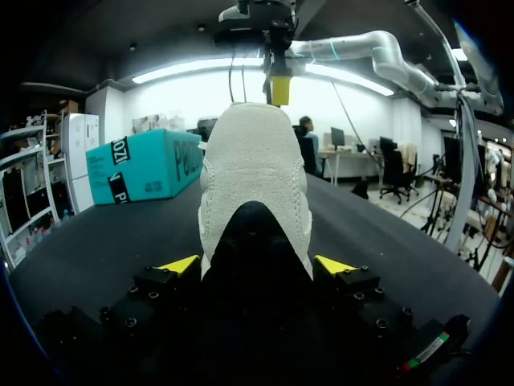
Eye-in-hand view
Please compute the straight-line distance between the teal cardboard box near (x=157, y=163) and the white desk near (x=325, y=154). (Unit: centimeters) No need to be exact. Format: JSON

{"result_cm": 324}

